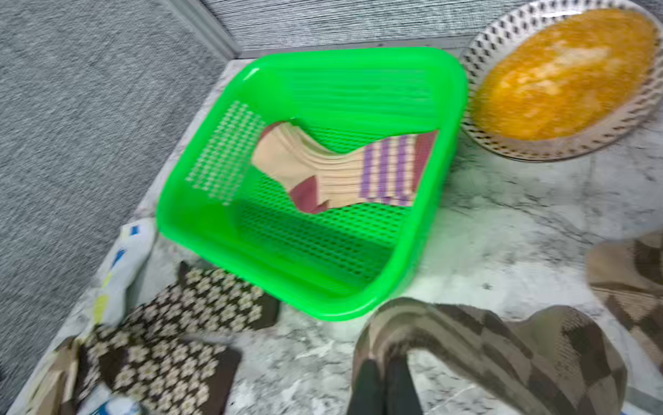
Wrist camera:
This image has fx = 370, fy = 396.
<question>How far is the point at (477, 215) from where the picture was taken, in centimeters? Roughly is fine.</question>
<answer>36 centimeters</answer>
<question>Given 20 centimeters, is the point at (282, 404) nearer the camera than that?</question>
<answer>No</answer>
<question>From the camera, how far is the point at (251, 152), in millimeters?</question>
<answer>579 millimeters</answer>
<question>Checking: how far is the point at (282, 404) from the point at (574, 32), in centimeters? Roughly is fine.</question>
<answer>45 centimeters</answer>
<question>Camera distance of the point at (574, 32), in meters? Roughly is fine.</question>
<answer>0.30 meters</answer>
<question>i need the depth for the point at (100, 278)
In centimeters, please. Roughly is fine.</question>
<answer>71 centimeters</answer>
